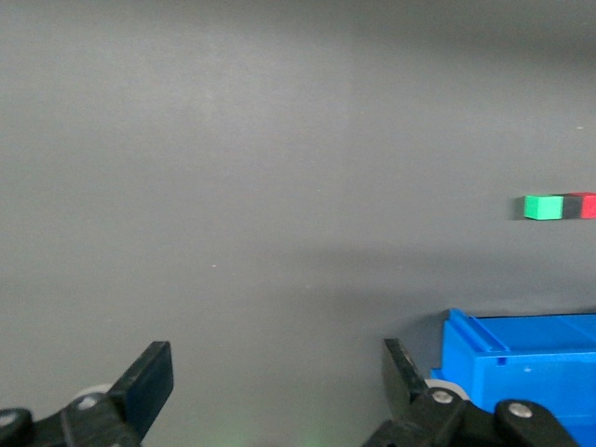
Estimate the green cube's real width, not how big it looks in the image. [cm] 3.7 cm
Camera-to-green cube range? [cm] 56.7 cm
